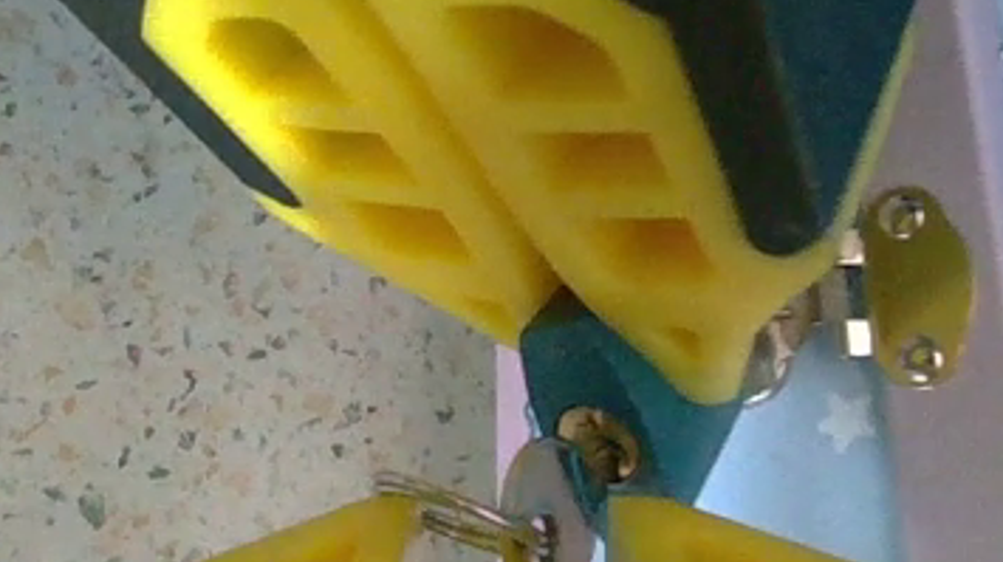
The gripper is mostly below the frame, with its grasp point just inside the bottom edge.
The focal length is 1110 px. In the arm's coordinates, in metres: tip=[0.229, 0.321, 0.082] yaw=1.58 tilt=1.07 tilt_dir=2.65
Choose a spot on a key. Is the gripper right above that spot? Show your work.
Key: at (549, 540)
Going straight down, the gripper lands at: (515, 551)
Gap right in the image ≈ 0.003 m
Gap up in the image ≈ 0.001 m
Image right, in the arm's axes = (cos(yaw), sin(yaw)) = (cos(1.58), sin(1.58)) = (-0.009, 1.000)
Image up, in the arm's axes = (-sin(yaw), cos(yaw)) = (-1.000, -0.009)
Move = gap right * image right + gap up * image up = 0.003 * (-0.009, 1.000) + 0.001 * (-1.000, -0.009) = (-0.001, 0.003) m
Goal = tip + move = (0.229, 0.321) + (-0.001, 0.003) = (0.228, 0.324) m
Distance to move = sqrt((-0.001)^2 + 0.003^2) = 0.003 m
Lined up (within 0.02 m)? 0.003 < 0.02, so yes
